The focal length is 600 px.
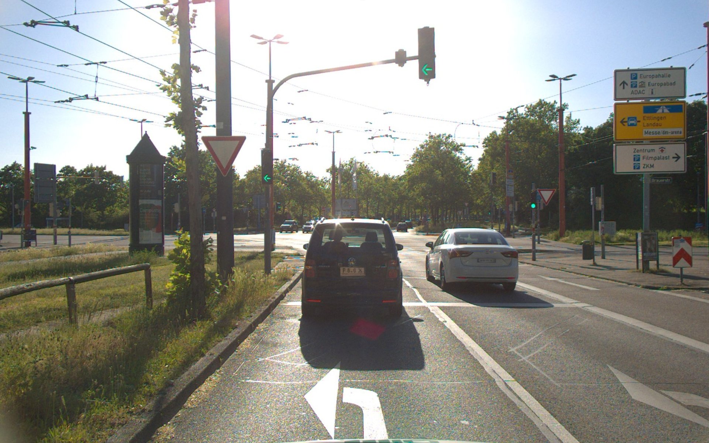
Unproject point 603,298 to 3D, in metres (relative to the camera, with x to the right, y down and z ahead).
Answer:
(5.21, 1.65, 12.80)

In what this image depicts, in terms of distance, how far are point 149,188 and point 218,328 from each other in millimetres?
20237

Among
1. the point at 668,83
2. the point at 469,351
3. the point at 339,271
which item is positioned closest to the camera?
the point at 469,351

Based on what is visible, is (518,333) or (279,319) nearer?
(518,333)

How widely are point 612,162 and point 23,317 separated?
17.3 m

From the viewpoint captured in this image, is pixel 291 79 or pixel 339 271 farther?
pixel 291 79

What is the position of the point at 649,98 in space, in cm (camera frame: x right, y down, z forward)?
(938, -370, 1932)

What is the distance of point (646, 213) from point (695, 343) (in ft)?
213

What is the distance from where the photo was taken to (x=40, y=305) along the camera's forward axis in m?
10.5

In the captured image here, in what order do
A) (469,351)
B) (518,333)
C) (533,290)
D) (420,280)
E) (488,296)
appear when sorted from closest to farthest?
(469,351), (518,333), (488,296), (533,290), (420,280)

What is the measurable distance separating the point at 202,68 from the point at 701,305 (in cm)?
1023

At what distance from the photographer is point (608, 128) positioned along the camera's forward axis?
64.3 ft

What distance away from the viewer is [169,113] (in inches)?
363

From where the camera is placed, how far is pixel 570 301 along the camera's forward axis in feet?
40.0

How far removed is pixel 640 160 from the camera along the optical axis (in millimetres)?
19369

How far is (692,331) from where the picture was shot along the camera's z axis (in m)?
8.73

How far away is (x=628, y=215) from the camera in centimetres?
6703

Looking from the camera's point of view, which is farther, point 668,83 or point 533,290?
point 668,83

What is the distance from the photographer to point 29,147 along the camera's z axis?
154 ft

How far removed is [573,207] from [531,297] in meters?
68.2

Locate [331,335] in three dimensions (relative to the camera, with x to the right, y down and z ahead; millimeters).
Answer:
(-399, 1555, 8252)

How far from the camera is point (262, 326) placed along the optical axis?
29.5 ft

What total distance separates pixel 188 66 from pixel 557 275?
14.0 metres
